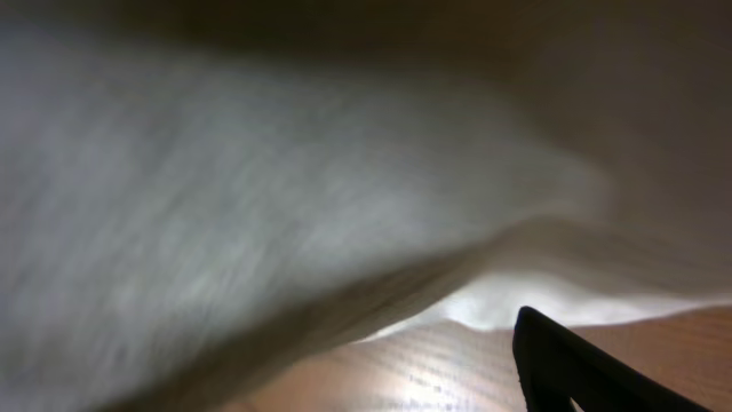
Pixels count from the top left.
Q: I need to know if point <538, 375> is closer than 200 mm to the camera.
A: yep
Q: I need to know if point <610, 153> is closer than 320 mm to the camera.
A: yep
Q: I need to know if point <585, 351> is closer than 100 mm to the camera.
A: yep
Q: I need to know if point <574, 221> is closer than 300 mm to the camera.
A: yep
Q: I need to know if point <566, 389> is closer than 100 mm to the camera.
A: yep
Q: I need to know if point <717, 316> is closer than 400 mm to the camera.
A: yep
